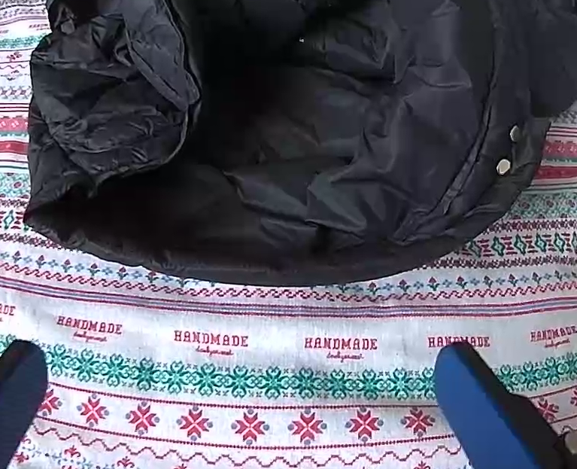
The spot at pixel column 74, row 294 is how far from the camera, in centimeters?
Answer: 25.7
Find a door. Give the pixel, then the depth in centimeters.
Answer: door not found
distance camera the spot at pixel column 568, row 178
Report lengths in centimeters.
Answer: 33.8
